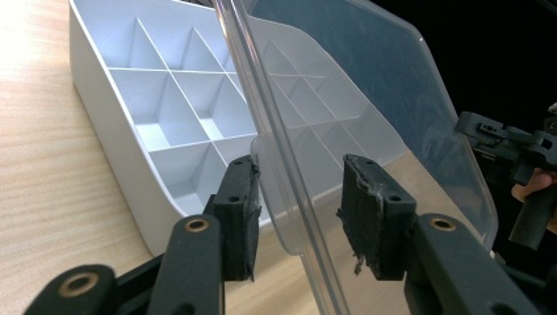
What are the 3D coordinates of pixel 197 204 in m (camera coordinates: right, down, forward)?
(-0.069, 0.039, 0.242)

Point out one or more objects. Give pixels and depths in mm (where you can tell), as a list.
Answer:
- empty box [158, 99]: 258 mm
- lid [367, 84]

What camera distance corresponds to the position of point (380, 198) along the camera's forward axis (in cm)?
7.5

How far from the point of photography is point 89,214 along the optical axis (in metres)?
0.195

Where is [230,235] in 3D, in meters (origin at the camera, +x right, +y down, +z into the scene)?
(-0.012, 0.020, 0.073)

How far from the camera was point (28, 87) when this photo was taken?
22.7 cm

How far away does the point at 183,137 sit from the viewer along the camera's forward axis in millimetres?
250

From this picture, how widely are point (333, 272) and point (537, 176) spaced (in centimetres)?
31.1

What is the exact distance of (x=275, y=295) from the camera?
231mm

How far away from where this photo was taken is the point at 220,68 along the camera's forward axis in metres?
0.289

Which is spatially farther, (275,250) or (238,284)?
(275,250)

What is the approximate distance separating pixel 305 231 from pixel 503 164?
329 mm

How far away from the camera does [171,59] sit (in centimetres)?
31.0

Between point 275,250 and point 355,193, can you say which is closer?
point 355,193

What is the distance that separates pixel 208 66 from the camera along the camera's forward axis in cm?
29.6

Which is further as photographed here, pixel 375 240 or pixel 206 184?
pixel 206 184

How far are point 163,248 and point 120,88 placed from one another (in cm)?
13.4

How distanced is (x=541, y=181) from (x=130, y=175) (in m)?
0.371
